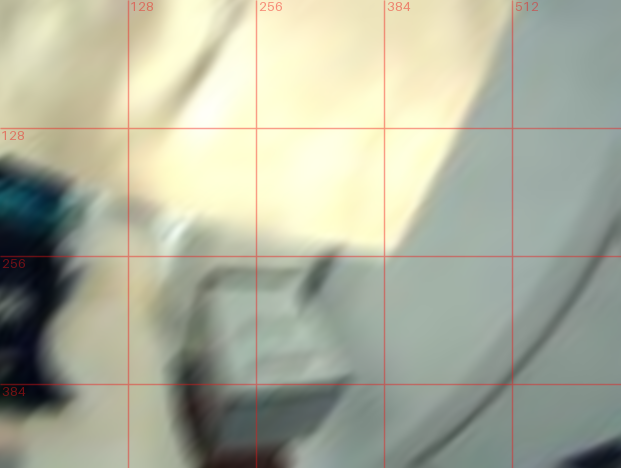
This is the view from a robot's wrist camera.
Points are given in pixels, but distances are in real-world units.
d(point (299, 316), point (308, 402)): 31 centimetres
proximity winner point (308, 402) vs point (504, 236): point (504, 236)
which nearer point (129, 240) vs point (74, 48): point (74, 48)
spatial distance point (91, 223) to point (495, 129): 87 centimetres
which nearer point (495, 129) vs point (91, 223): point (91, 223)
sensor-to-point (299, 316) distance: 125 centimetres
